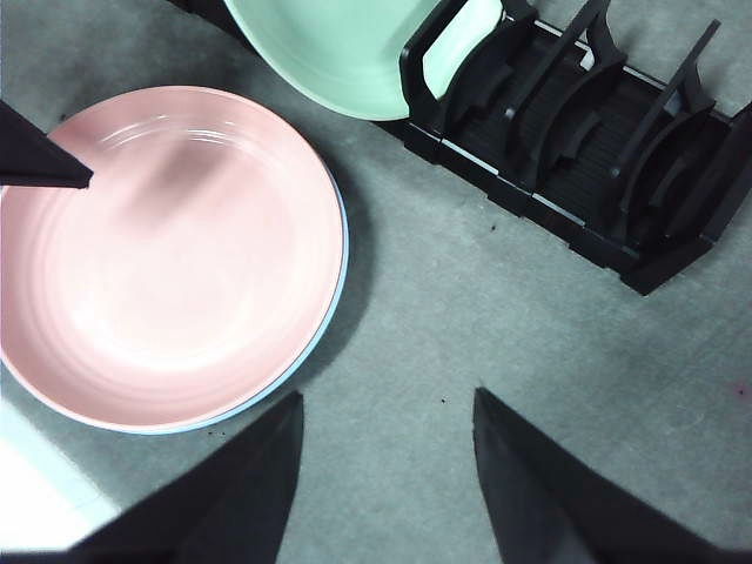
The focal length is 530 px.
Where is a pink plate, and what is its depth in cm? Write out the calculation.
Location: (165, 259)
Opposite edges: (174, 86), (174, 431)
Size in pixels = 431 - 86 = 345 px
Actual size ~ 19.9 cm
Distance from the camera = focal length * actual size / size in pixels = 530 * 19.9 / 345 = 30.6 cm
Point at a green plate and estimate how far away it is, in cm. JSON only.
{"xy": [341, 47], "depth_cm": 30.3}
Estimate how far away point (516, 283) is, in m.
0.31
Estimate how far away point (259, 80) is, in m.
0.36
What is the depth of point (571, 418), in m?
0.29
